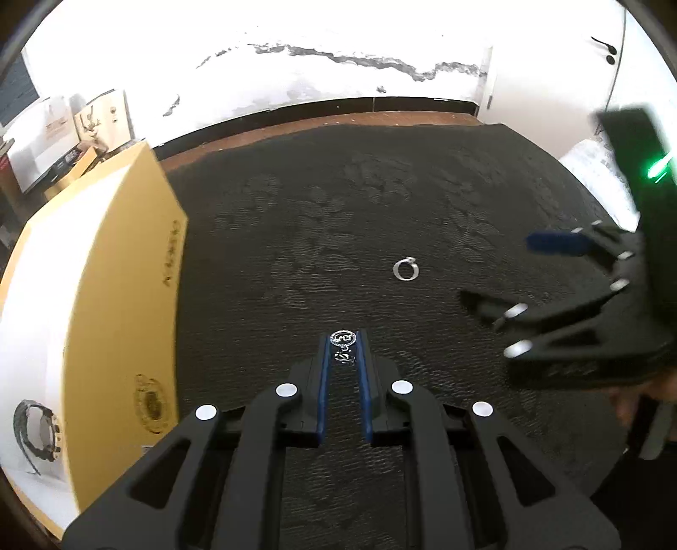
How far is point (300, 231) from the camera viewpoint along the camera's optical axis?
236 millimetres

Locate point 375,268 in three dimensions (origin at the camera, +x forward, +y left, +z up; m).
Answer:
(0.213, -0.030, 0.005)

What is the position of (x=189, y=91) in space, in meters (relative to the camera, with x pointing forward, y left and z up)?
(0.955, 0.801, 0.981)

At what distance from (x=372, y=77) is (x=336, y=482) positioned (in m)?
1.681

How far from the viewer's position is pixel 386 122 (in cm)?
130.6

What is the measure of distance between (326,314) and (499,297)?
149 millimetres

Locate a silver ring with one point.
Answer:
(407,268)

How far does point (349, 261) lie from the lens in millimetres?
217

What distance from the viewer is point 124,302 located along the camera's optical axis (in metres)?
0.118

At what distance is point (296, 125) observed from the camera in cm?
128.8

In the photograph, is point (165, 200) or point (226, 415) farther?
point (165, 200)

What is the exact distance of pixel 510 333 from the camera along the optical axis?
0.176 m

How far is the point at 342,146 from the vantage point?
0.324 m

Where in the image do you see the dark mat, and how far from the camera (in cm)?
(295, 237), 23.3 cm

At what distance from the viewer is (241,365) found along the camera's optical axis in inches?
6.63

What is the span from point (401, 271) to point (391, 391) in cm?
14.4

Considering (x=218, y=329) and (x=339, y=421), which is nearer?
(x=339, y=421)

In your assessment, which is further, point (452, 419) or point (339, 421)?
point (339, 421)

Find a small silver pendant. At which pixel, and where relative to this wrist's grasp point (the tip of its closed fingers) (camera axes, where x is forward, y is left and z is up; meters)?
[343, 338], offset (-0.005, -0.002, 0.003)

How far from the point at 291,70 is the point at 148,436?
1.538m
